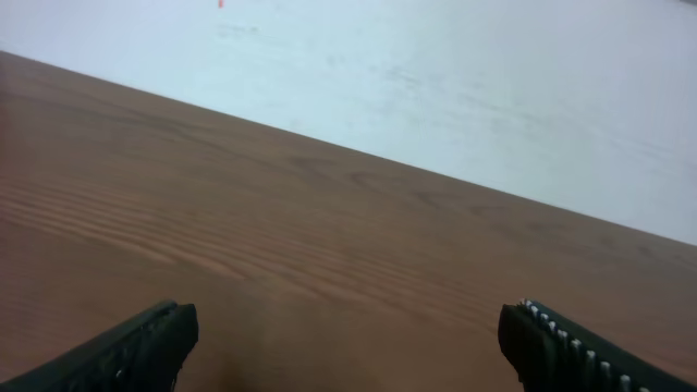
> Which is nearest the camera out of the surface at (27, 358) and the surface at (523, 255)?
The surface at (27, 358).
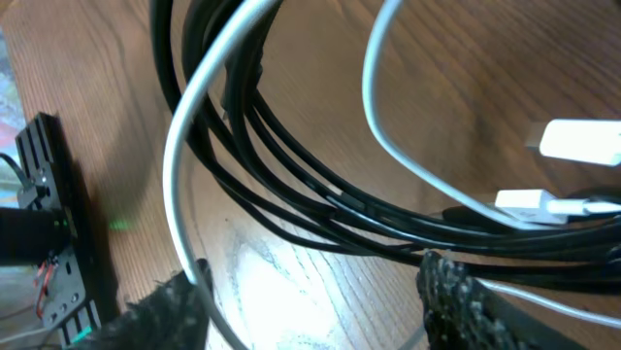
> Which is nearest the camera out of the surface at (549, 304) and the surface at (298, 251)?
The surface at (549, 304).
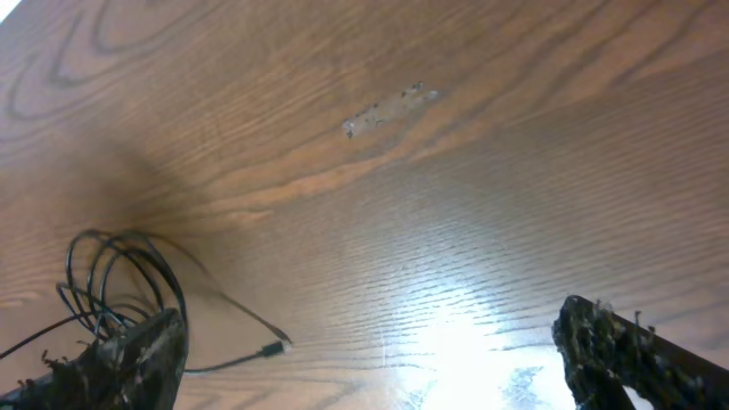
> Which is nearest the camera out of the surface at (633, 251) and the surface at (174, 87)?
The surface at (633, 251).
